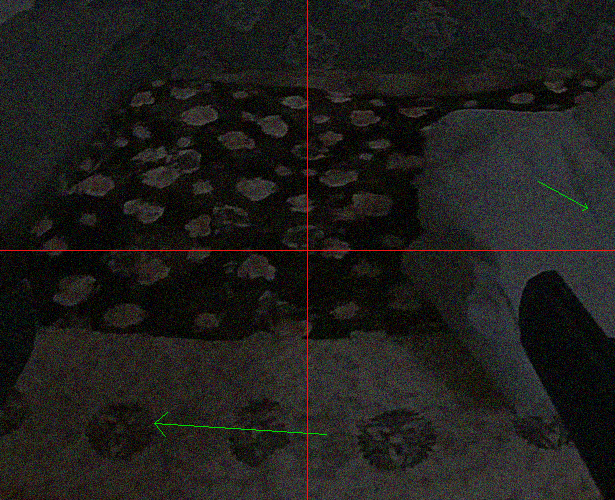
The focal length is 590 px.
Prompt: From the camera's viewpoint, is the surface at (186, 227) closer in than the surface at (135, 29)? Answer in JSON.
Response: {"estimate": true}

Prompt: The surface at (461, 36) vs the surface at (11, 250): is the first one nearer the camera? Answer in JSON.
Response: {"estimate": false}

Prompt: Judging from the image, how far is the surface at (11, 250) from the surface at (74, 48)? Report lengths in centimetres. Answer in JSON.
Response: {"estimate_cm": 31.4}

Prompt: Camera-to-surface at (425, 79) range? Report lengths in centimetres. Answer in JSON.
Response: {"estimate_cm": 81.6}

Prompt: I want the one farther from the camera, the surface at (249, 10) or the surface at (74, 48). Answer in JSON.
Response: {"estimate": "surface at (249, 10)"}

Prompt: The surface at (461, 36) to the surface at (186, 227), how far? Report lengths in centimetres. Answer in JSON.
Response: {"estimate_cm": 50.9}

